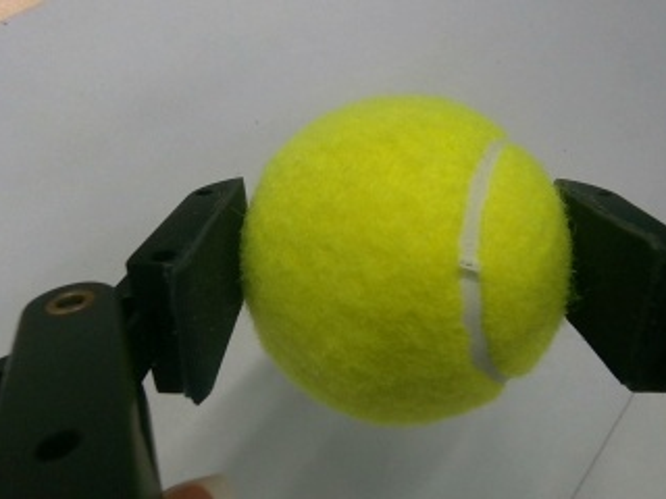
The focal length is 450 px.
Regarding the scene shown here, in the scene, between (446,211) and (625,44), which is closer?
(446,211)

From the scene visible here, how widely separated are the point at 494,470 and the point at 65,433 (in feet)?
0.458

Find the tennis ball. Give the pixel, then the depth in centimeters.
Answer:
(406, 256), 7.6 centimeters

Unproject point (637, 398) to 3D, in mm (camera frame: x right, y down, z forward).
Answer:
(117, 57, 163)

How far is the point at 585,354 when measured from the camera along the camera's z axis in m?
0.168

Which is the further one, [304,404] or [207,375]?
[304,404]

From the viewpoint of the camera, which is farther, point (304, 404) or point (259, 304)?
point (304, 404)

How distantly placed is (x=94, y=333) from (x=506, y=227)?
0.225 feet

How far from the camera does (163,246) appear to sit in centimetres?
8.2

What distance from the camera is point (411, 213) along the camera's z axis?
0.077 meters

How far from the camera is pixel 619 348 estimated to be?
83 mm

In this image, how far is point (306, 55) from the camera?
21.3cm

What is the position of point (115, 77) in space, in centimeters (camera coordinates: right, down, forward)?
(-9.2, -7.3, 19.8)

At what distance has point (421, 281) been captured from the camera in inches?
3.00

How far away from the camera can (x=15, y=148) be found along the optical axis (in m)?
0.182

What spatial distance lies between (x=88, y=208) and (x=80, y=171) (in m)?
0.017

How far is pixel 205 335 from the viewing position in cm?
8.6

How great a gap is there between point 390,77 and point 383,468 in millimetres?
168
